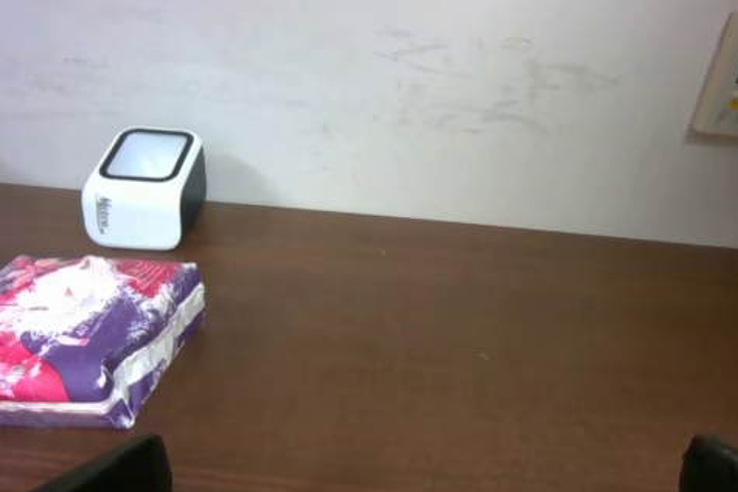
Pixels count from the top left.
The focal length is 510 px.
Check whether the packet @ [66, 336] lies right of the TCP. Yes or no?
No
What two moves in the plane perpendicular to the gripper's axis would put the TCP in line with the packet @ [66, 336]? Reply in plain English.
You'd move 20 centimetres left and 8 centimetres down.
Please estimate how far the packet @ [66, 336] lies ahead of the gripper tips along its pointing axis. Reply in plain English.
Looks like 17 centimetres.
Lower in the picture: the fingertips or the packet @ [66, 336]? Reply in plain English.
The fingertips are lower in the picture.
